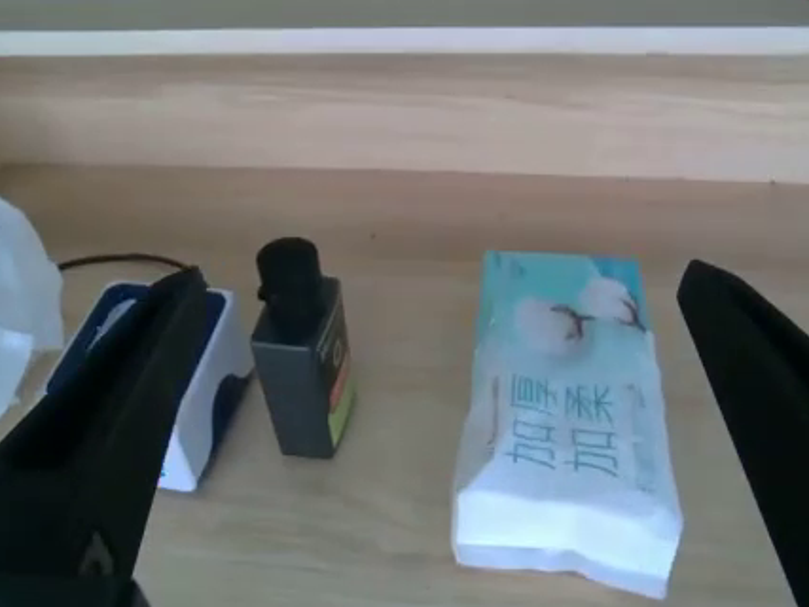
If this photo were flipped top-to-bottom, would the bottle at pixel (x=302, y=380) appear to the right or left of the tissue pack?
left
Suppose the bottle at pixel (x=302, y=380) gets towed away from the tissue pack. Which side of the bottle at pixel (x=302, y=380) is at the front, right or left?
left
